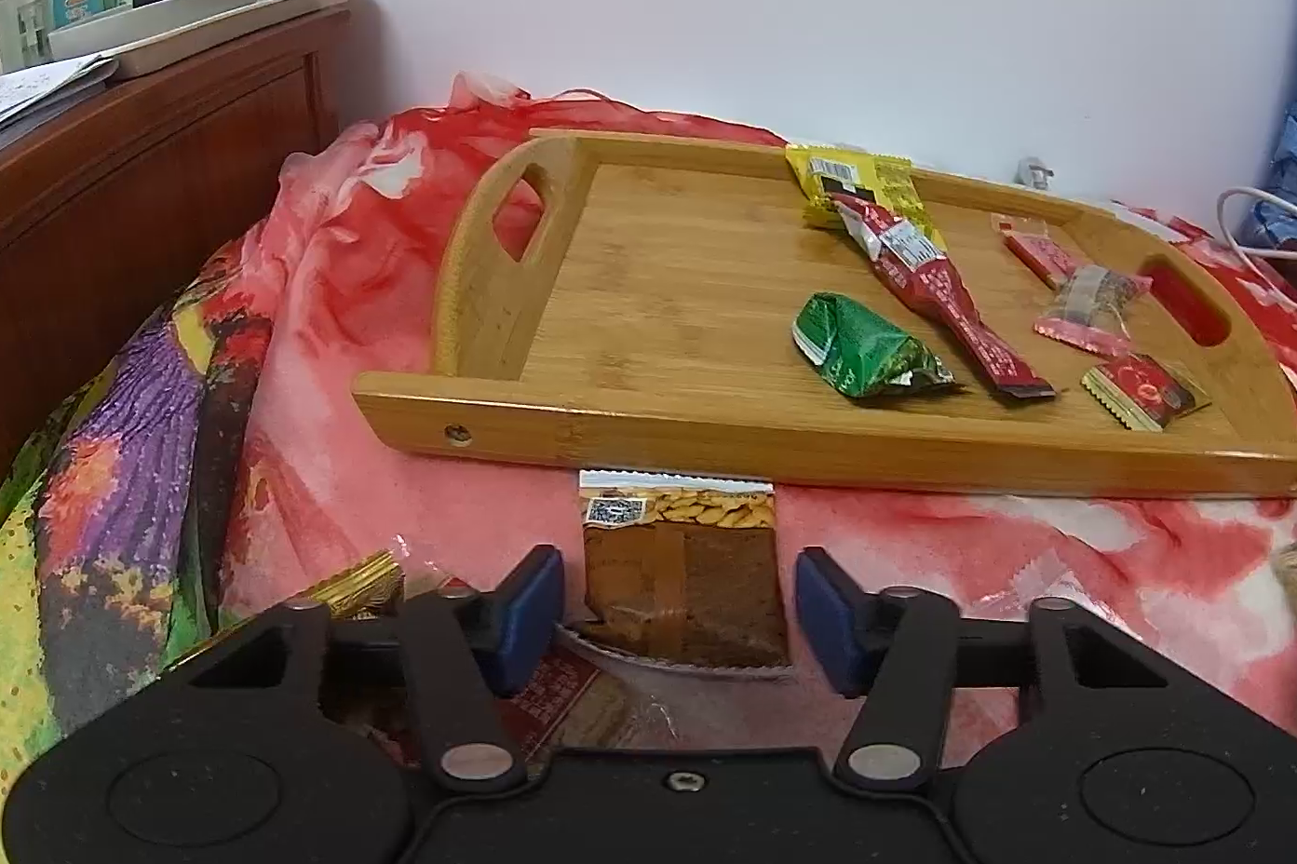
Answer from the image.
Question: Looking at the picture, what's the actual width of the green snack packet located at (862, 354)?
Answer: 28 mm.

Question: I'm trying to tell which is farther from the camera, the yellow snack packet located at (826, 168) or the wooden tray.
Answer: The yellow snack packet.

Question: What's the depth to the large red packet located at (909, 265)?
Answer: 280 mm.

